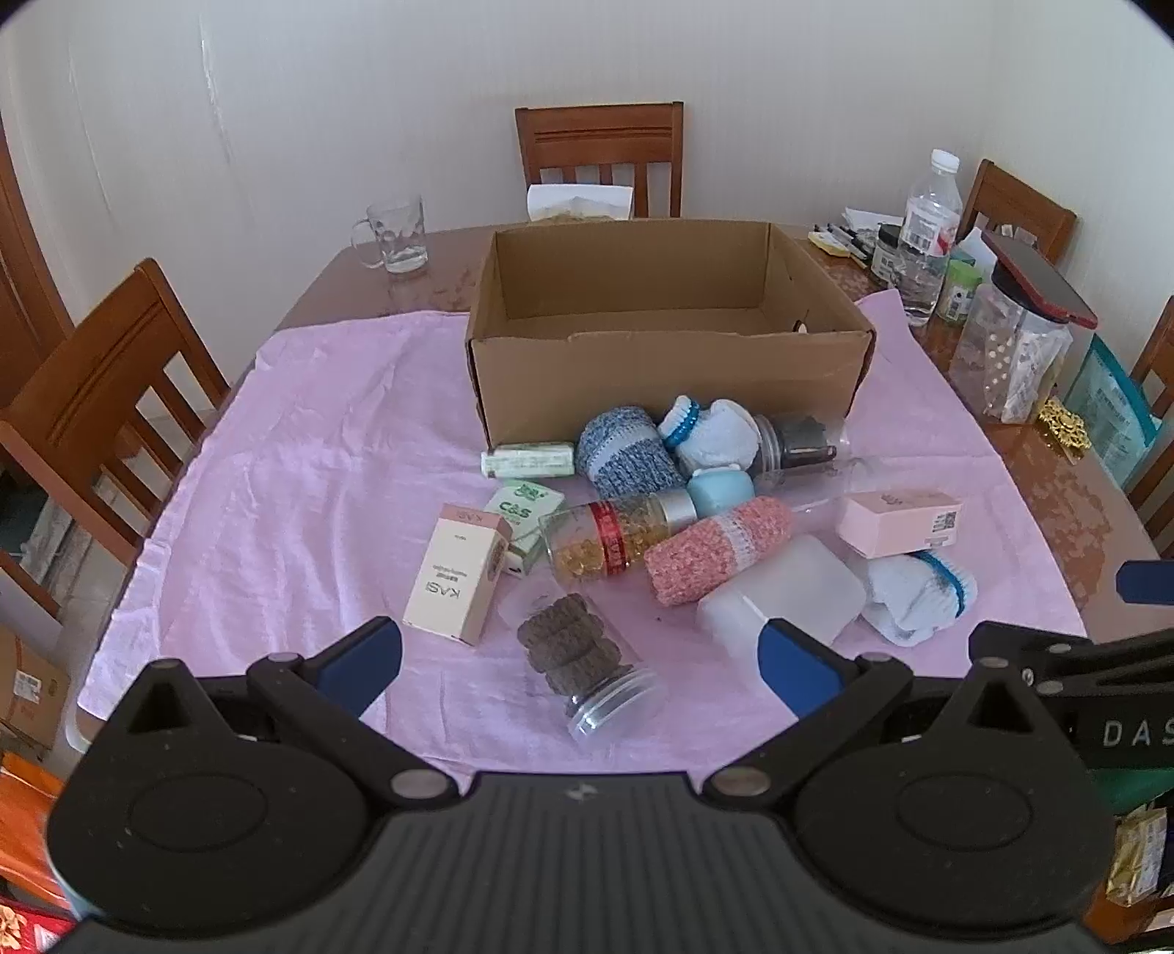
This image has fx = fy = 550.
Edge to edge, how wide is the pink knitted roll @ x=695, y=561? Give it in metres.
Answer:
0.035 metres
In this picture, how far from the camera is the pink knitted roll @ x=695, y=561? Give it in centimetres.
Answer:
28.4 centimetres
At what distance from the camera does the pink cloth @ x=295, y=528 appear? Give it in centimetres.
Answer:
37.9 centimetres
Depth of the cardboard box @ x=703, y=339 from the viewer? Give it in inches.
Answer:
13.5 inches
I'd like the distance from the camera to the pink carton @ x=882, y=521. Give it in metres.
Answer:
0.279 metres
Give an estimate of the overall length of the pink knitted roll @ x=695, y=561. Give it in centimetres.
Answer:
8.6 centimetres
